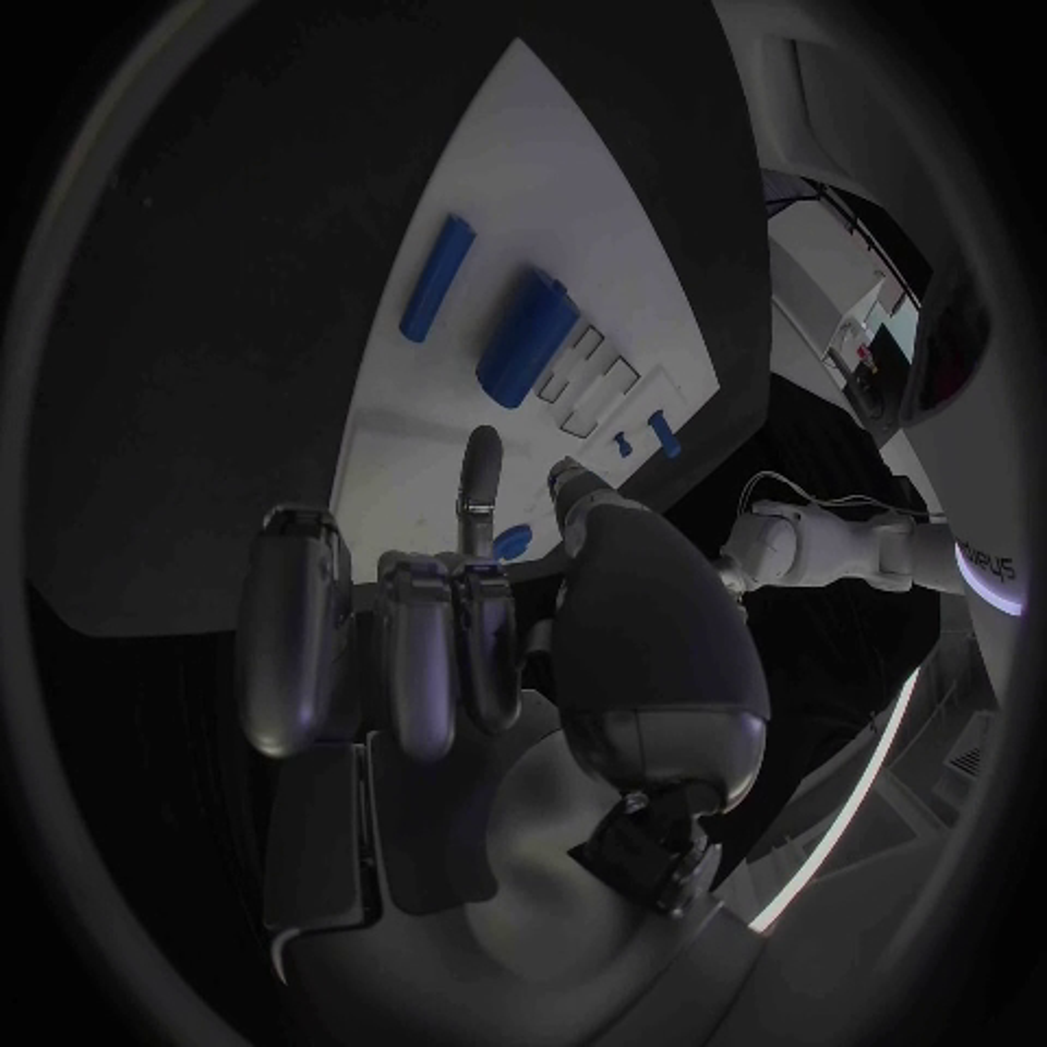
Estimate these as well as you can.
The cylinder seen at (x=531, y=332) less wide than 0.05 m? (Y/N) Y
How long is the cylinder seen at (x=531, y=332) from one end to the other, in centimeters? About 6.0 cm
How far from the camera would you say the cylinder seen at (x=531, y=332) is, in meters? About 0.135 m
